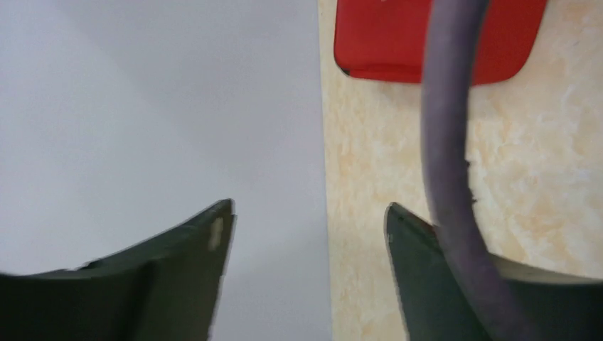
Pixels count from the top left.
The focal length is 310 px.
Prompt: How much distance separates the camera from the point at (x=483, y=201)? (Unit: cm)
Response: approx. 35.1 cm

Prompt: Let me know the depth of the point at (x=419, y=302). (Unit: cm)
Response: approx. 10.4 cm

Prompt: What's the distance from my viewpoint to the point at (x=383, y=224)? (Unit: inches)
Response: approx. 21.1 in

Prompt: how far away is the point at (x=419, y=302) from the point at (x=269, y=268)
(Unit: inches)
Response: approx. 24.9 in

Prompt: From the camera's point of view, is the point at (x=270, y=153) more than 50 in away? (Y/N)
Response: N

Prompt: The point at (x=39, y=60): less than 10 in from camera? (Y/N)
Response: N

